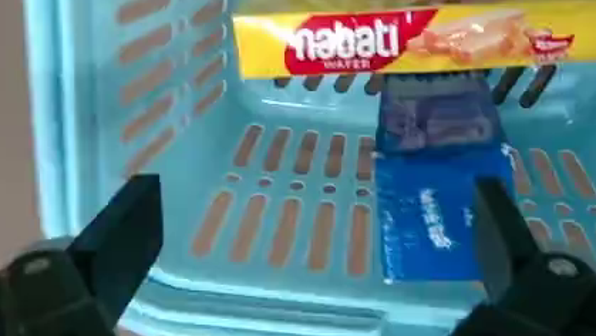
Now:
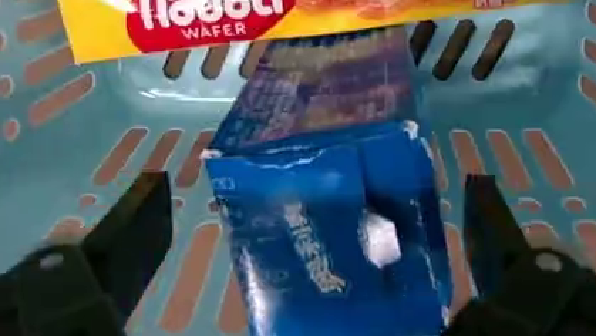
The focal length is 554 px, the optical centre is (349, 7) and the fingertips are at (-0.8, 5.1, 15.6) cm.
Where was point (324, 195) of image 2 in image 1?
[448, 186]
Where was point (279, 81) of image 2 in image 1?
[401, 106]
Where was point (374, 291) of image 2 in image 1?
[468, 249]
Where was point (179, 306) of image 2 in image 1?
[316, 255]
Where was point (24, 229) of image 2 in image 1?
[194, 196]
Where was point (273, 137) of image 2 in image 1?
[412, 146]
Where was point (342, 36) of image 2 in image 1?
[437, 74]
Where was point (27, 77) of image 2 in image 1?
[195, 84]
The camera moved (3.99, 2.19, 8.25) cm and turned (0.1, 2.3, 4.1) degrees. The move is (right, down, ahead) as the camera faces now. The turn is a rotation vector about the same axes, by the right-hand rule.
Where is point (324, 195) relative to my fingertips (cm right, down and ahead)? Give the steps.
Match in image 1: (448, 186)
Lens distortion: small
Corrected for the turn = (448, 186) rotated by (-0.1, -2.3, -4.1) degrees = (438, 179)
Disparity in x = 438 − 324 = 114 px
Pixels from centre = 438 − 349 = 89 px
Depth = (focal length × move right − pixels from centre × move ahead) ÷ disparity = (554 × 3.99 − 89 × 8.25) ÷ 114 = (2210.46 − 734.25) ÷ 114 = 1476.21 ÷ 114 = 12.9 cm
Right of the camera = (x − centre x) × depth ÷ focal length = (324 − 349) × 12.9 ÷ 554 = -0.6 cm
Down from the camera = (y − centre y) × depth ÷ focal length = (195 − 7) × 12.9 ÷ 554 = 4.4 cm
From the fingertips = (right, down, depth) − fingertips = (-0.6, 4.4, 12.9) − (-0.8, 5.1, 15.6) = (0.2, -0.7, -2.7) cm
Between the fingers? yes
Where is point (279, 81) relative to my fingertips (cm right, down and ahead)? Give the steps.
Match in image 1: (401, 106)
Lens distortion: small
Corrected for the turn = (401, 106) rotated by (-0.1, -2.3, -4.1) degrees = (386, 104)
Disparity in x = 386 − 279 = 107 px
Pixels from centre = 386 − 349 = 37 px
Depth = (focal length × move right − pixels from centre × move ahead) ÷ disparity = (554 × 3.99 − 37 × 8.25) ÷ 107 = (2210.46 − 305.25) ÷ 107 = 1905.21 ÷ 107 = 17.8 cm
Right of the camera = (x − centre x) × depth ÷ focal length = (279 − 349) × 17.8 ÷ 554 = -2.2 cm
Down from the camera = (y − centre y) × depth ÷ focal length = (81 − 7) × 17.8 ÷ 554 = 2.4 cm
From the fingertips = (right, down, depth) − fingertips = (-2.2, 2.4, 17.8) − (-0.8, 5.1, 15.6) = (-1.4, -2.7, 2.2) cm
Between the fingers? no
